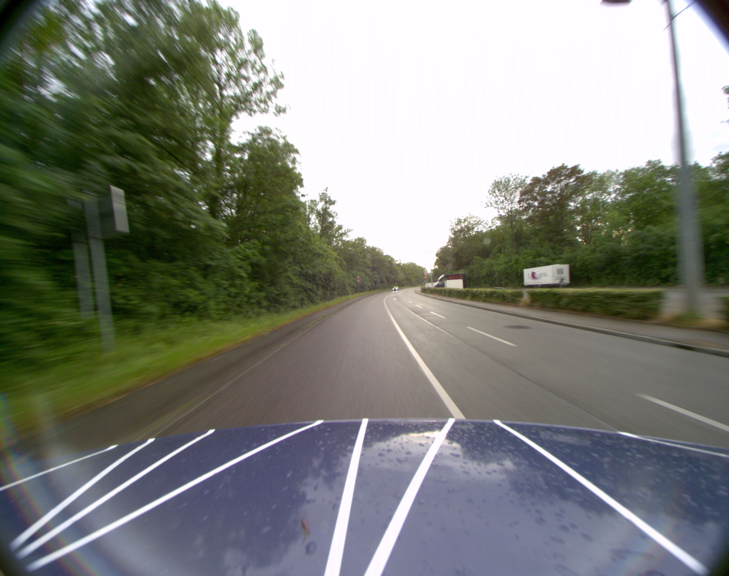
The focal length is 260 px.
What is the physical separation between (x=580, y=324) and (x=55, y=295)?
46.5 ft

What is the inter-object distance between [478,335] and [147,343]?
965 cm

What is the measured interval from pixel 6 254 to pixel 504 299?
18859mm

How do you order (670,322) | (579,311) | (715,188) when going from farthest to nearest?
(715,188) → (579,311) → (670,322)

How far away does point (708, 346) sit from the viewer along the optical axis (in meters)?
5.60

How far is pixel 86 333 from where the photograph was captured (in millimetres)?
5544

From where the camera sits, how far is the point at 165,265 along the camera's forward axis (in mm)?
10388

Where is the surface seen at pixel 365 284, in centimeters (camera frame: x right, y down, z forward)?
(-13, -154, 6193)

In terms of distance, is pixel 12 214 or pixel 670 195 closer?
pixel 12 214

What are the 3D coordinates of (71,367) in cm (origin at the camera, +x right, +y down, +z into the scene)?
(-607, 158, 528)

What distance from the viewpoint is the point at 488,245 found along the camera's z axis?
192ft

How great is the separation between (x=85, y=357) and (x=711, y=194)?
1659 inches

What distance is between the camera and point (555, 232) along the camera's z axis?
36643 mm

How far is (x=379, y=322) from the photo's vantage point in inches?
478

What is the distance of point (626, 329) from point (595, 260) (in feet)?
91.3

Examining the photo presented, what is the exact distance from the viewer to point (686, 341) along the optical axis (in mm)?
6040

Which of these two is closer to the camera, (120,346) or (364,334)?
(120,346)

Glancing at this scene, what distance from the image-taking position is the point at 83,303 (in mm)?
6528

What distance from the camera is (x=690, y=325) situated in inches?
260

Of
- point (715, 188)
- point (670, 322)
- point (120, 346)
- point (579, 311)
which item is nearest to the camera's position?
point (120, 346)

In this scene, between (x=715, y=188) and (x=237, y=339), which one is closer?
(x=237, y=339)

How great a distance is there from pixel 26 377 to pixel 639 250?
3697 cm

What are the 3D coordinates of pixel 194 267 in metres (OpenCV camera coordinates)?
(-6.73, -0.94, 10.07)
